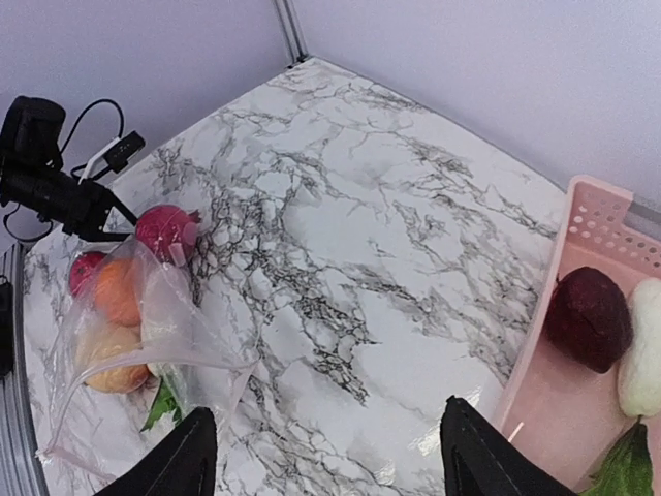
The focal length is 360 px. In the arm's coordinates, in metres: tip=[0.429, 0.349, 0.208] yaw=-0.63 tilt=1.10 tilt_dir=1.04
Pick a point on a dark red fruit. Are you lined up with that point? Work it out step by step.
Dark red fruit: pixel (589, 319)
Spot straight below the gripper: (374, 454)
Offset right in the image ≈ 0.172 m
Offset up in the image ≈ 0.063 m
Image right, in the arm's axes = (cos(yaw), sin(yaw)) = (cos(-0.63), sin(-0.63)) = (0.808, -0.589)
Image up, in the arm's axes = (-sin(yaw), cos(yaw)) = (0.589, 0.808)
Move = offset right · image right + offset up · image up = 0.172 · (0.808, -0.589) + 0.063 · (0.589, 0.808) = (0.176, -0.050) m
Target = tip + move = (0.429, 0.349) + (0.176, -0.050) = (0.605, 0.299) m
Distance to move = √(0.176² + (-0.050)²) = 0.183 m
Lined up (within 0.02 m)? 0.183 ≥ 0.02, so no
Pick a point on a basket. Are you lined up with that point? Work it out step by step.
Basket: pixel (559, 413)
Spot straight below the gripper: (374, 454)
Offset right in the image ≈ 0.158 m
Offset up in the image ≈ 0.007 m
Image right, in the arm's axes = (cos(yaw), sin(yaw)) = (cos(-0.63), sin(-0.63)) = (0.808, -0.589)
Image up, in the arm's axes = (-sin(yaw), cos(yaw)) = (0.589, 0.808)
Move = offset right · image right + offset up · image up = 0.158 · (0.808, -0.589) + 0.007 · (0.589, 0.808) = (0.132, -0.087) m
Target = tip + move = (0.429, 0.349) + (0.132, -0.087) = (0.561, 0.262) m
Distance to move = √(0.132² + (-0.087)²) = 0.158 m
Lined up (within 0.02 m)? 0.158 ≥ 0.02, so no
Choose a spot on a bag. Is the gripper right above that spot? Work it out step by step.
Bag: pixel (134, 328)
Spot straight below the gripper: (374, 454)
Offset right in the image ≈ -0.229 m
Offset up in the image ≈ 0.113 m
Image right, in the arm's axes = (cos(yaw), sin(yaw)) = (cos(-0.63), sin(-0.63)) = (0.808, -0.589)
Image up, in the arm's axes = (-sin(yaw), cos(yaw)) = (0.589, 0.808)
Move = offset right · image right + offset up · image up = -0.229 · (0.808, -0.589) + 0.113 · (0.589, 0.808) = (-0.118, 0.226) m
Target = tip + move = (0.429, 0.349) + (-0.118, 0.226) = (0.311, 0.575) m
Distance to move = √((-0.118)² + 0.226²) = 0.255 m
Lined up (within 0.02 m)? 0.255 ≥ 0.02, so no
